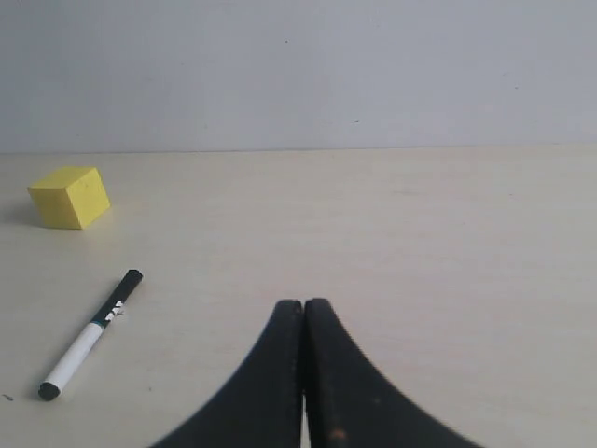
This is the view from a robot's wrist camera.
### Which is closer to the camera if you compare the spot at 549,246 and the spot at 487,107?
The spot at 549,246.

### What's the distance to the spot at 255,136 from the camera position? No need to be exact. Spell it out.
Twenty-eight inches.

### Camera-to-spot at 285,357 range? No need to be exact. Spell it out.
Three inches.

